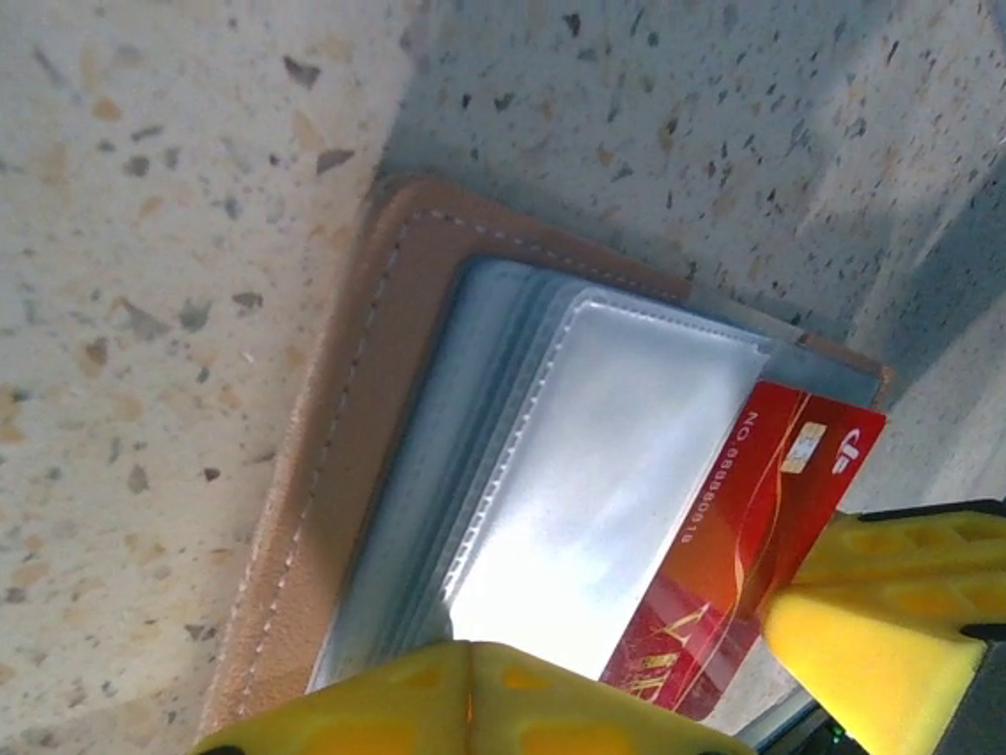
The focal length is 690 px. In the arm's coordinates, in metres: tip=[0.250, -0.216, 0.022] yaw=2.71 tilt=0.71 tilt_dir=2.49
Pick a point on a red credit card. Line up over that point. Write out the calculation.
Red credit card: pixel (796, 451)
Where the gripper would land: (408, 614)
Gap right in the picture ~ 0.080 m
Gap up in the picture ~ 0.001 m
Picture right, in the arm's axes = (cos(yaw), sin(yaw)) = (cos(2.71), sin(2.71)) = (-0.908, 0.418)
Picture up, in the arm's axes = (-sin(yaw), cos(yaw)) = (-0.418, -0.908)
Move = gap right * picture right + gap up * picture up = 0.080 * (-0.908, 0.418) + 0.001 * (-0.418, -0.908) = (-0.073, 0.033) m
Goal = tip + move = (0.250, -0.216) + (-0.073, 0.033) = (0.177, -0.183) m
Length of the move = sqrt((-0.073)**2 + 0.033**2) = 0.080 m
Already lined up (within 0.02 m)? 0.080 >= 0.02, so no
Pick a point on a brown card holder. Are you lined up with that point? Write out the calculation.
Brown card holder: pixel (425, 225)
Where the gripper would land: (408, 614)
Gap right in the picture ~ 0.004 m
Gap up in the picture ~ 0.059 m
Picture right, in the arm's axes = (cos(yaw), sin(yaw)) = (cos(2.71), sin(2.71)) = (-0.908, 0.418)
Picture up, in the arm's axes = (-sin(yaw), cos(yaw)) = (-0.418, -0.908)
Move = gap right * picture right + gap up * picture up = 0.004 * (-0.908, 0.418) + 0.059 * (-0.418, -0.908) = (-0.028, -0.052) m
Goal = tip + move = (0.250, -0.216) + (-0.028, -0.052) = (0.222, -0.268) m
Length of the move = sqrt((-0.028)**2 + (-0.052)**2) = 0.059 m
Lined up (within 0.02 m)? 0.059 >= 0.02, so no
